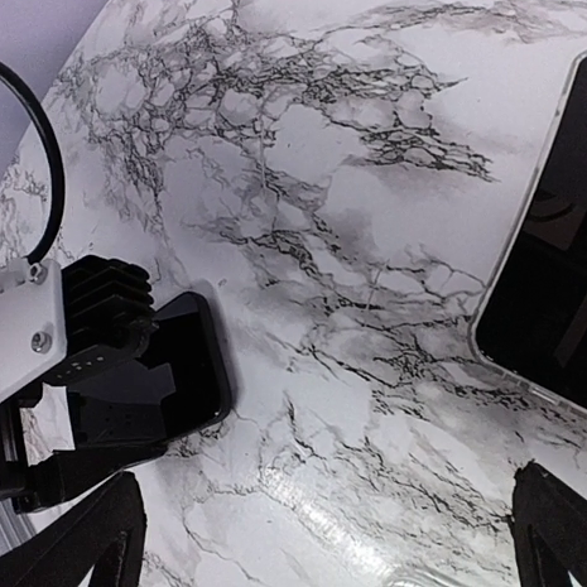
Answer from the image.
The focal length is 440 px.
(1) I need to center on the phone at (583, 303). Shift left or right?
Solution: right
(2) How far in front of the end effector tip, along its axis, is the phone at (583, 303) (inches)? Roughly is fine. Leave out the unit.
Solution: 2
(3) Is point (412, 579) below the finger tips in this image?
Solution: yes
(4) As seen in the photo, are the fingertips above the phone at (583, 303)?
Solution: no
